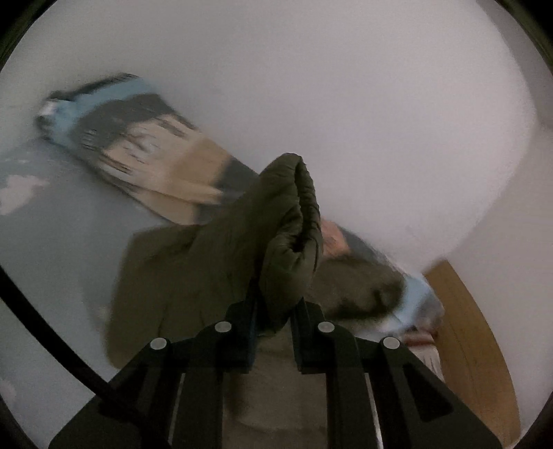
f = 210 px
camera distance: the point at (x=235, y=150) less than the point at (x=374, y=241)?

yes

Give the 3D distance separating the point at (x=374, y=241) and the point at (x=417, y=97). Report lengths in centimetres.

79.6 cm

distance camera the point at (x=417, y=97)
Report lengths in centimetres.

66.5 cm

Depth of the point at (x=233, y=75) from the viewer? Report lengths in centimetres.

69.7 cm

